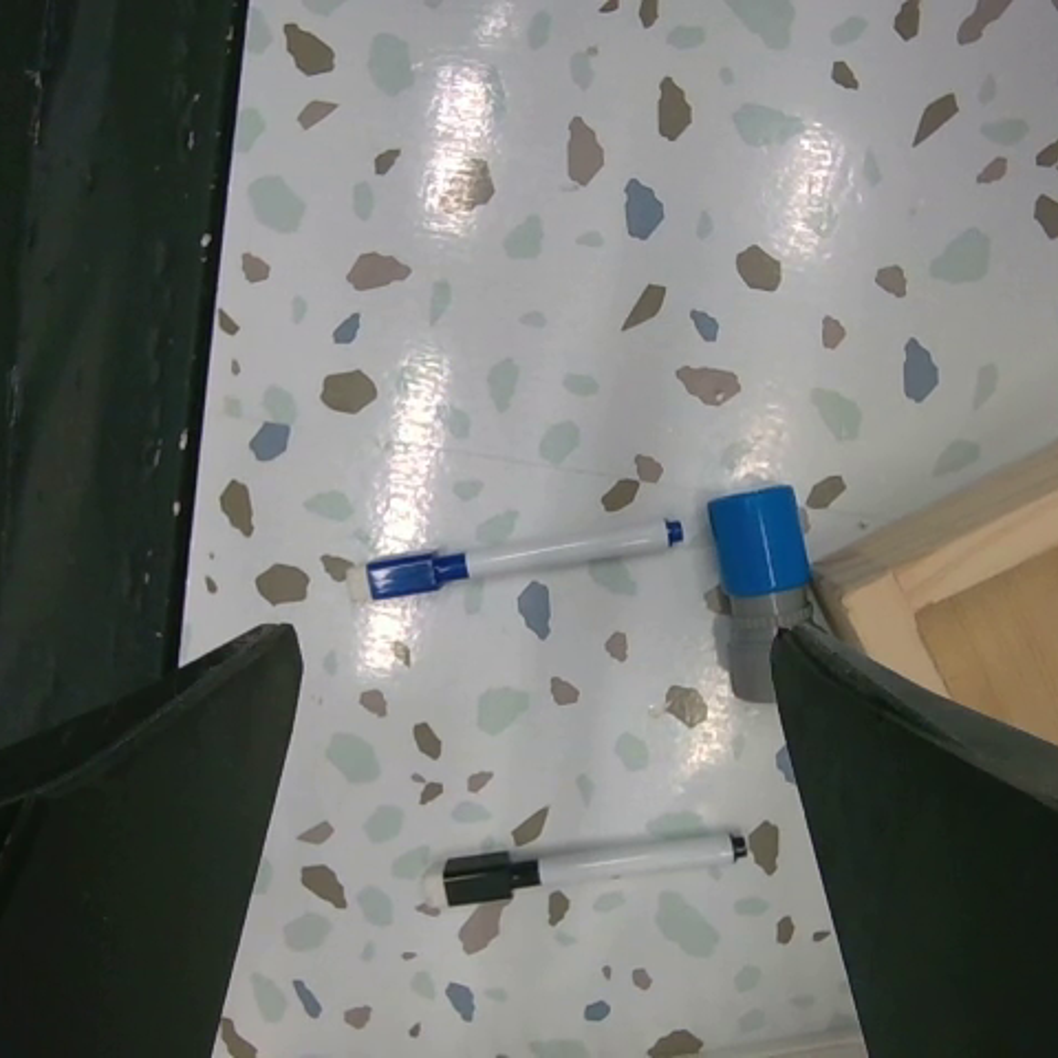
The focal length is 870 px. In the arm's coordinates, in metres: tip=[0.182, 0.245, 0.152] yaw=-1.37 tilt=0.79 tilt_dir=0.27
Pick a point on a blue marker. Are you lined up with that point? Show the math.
Blue marker: pixel (523, 554)
Where the gripper would land if lowered straight down: (566, 558)
Error right in the picture: about -0.015 m
Error up in the picture: about 0.002 m
Picture right, in the arm's axes = (cos(yaw), sin(yaw)) = (cos(-1.37), sin(-1.37)) = (0.199, -0.980)
Picture up, in the arm's axes = (-sin(yaw), cos(yaw)) = (0.980, 0.199)
Move = error right * picture right + error up * picture up = -0.015 * (0.199, -0.980) + 0.002 * (0.980, 0.199) = (-0.001, 0.015) m
Goal = tip + move = (0.182, 0.245) + (-0.001, 0.015) = (0.181, 0.260) m
Length of the move = sqrt((-0.001)^2 + 0.015^2) = 0.015 m
Lined up (within 0.02 m)? 0.015 < 0.02, so yes
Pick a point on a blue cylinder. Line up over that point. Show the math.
Blue cylinder: pixel (761, 552)
Where the gripper would land if lowered straight down: (566, 558)
Error right in the picture: about 0.059 m
Error up in the picture: about 0.005 m
Picture right, in the arm's axes = (cos(yaw), sin(yaw)) = (cos(-1.37), sin(-1.37)) = (0.199, -0.980)
Picture up, in the arm's axes = (-sin(yaw), cos(yaw)) = (0.980, 0.199)
Move = error right * picture right + error up * picture up = 0.059 * (0.199, -0.980) + 0.005 * (0.980, 0.199) = (0.017, -0.057) m
Goal = tip + move = (0.182, 0.245) + (0.017, -0.057) = (0.199, 0.188) m
Length of the move = sqrt(0.017^2 + (-0.057)^2) = 0.059 m
Lined up before moving (within 0.02 m)? 0.059 >= 0.02, so no
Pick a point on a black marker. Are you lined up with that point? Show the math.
Black marker: pixel (589, 860)
Where the gripper would land if lowered straight down: (566, 558)
Error right in the picture: about 0.008 m
Error up in the picture: about -0.106 m
Picture right, in the arm's axes = (cos(yaw), sin(yaw)) = (cos(-1.37), sin(-1.37)) = (0.199, -0.980)
Picture up, in the arm's axes = (-sin(yaw), cos(yaw)) = (0.980, 0.199)
Move = error right * picture right + error up * picture up = 0.008 * (0.199, -0.980) + (-0.106) * (0.980, 0.199) = (-0.102, -0.029) m
Goal = tip + move = (0.182, 0.245) + (-0.102, -0.029) = (0.080, 0.216) m
Length of the move = sqrt((-0.102)^2 + (-0.029)^2) = 0.106 m
Lined up (within 0.02 m)? 0.106 >= 0.02, so no
